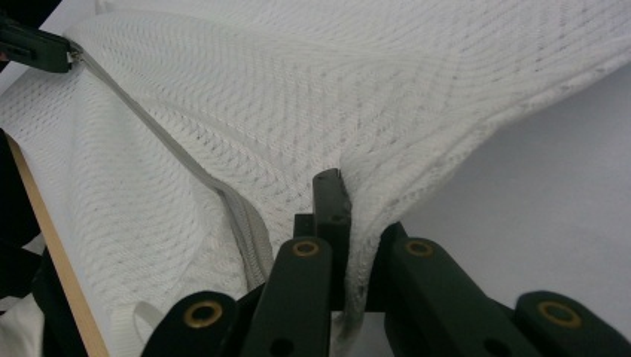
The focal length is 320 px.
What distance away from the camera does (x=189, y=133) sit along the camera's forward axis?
7.35 inches

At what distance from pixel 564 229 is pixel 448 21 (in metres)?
0.104

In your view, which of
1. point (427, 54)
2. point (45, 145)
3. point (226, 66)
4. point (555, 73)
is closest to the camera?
point (555, 73)

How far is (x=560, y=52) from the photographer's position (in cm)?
10.2

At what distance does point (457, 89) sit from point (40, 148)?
0.299 metres

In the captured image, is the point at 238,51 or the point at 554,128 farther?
the point at 238,51

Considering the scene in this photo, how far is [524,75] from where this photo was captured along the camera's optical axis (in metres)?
0.105

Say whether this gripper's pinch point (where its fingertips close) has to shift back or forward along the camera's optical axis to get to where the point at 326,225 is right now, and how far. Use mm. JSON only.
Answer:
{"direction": "back", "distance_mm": 33}

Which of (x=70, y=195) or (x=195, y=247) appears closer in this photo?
(x=195, y=247)

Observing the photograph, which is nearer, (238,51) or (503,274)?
(503,274)

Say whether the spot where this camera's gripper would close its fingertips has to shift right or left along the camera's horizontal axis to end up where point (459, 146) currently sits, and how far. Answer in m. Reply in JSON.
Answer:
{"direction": "right", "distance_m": 0.033}

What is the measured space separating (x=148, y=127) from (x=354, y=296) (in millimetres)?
184

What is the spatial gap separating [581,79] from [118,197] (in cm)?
22.3

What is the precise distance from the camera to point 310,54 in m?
0.173

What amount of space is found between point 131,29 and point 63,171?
117 mm

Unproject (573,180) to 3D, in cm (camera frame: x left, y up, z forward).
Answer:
(-9.1, -0.1, 11.3)

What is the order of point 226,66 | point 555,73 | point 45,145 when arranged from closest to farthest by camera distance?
point 555,73 < point 226,66 < point 45,145

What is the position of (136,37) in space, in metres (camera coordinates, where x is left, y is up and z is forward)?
(0.132, 0.104, 0.238)

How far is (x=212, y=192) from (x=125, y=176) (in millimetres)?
76

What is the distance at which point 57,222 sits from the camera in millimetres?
218

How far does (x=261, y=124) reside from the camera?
0.166 meters

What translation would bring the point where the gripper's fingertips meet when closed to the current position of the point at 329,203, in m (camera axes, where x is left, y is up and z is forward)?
(0.005, 0.000, -0.025)

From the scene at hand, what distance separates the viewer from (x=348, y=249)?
0.081 metres

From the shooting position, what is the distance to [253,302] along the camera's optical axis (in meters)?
0.064

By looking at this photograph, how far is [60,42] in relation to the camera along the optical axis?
25.2cm

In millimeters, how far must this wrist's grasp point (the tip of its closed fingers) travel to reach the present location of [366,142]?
26

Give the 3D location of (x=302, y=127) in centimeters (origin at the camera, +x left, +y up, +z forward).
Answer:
(0.6, 2.4, 15.4)
